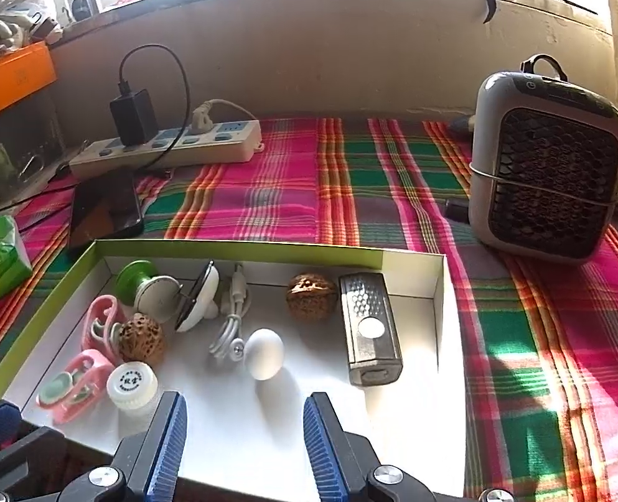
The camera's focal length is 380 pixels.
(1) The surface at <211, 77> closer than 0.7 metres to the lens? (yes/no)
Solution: Yes.
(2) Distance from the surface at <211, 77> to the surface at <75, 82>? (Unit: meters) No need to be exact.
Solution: Estimated: 0.24 metres.
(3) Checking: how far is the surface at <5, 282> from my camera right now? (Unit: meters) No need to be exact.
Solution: 0.26 metres, roughly.
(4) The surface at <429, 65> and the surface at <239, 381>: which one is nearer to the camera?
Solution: I'd say the surface at <239, 381>.
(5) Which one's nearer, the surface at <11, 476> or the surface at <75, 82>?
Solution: The surface at <11, 476> is nearer the lens.
